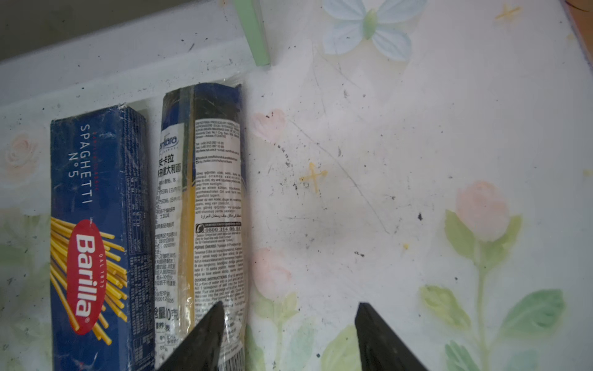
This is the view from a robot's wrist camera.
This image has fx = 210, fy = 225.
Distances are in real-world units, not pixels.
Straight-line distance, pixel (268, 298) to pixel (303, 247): 5.1 centimetres.
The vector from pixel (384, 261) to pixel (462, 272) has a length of 6.0 centimetres.
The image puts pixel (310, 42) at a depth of 20.6 centimetres.
